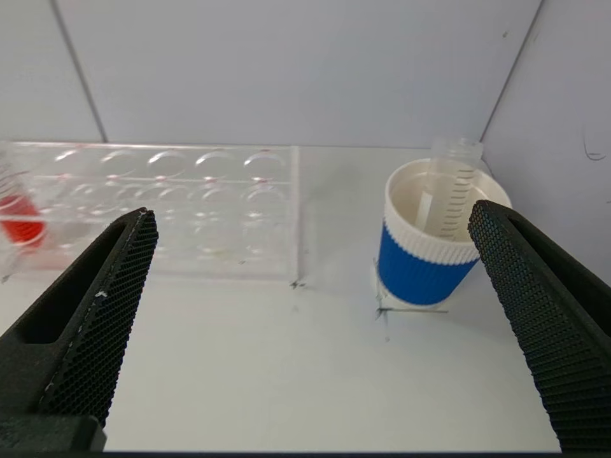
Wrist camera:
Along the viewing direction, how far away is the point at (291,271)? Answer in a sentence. From where the picture was taken, the point at (291,271) is about 33.2 cm away.
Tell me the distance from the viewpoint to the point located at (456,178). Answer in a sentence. The camera is separated from the point located at (456,178) by 28.8 cm.
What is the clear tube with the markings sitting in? It is sitting in the white cup.
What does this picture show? A robot gripper's two black textured fingers frame a white work surface with a clear plastic rack on the left and a cup holding a clear plastic tube on the right.
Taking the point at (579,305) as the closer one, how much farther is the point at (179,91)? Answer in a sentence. The depth of the point at (179,91) exceeds that of the point at (579,305) by 30.8 cm.
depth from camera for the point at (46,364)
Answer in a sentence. The point at (46,364) is at a depth of 6.9 cm.
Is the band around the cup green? No, the band around the cup is blue.
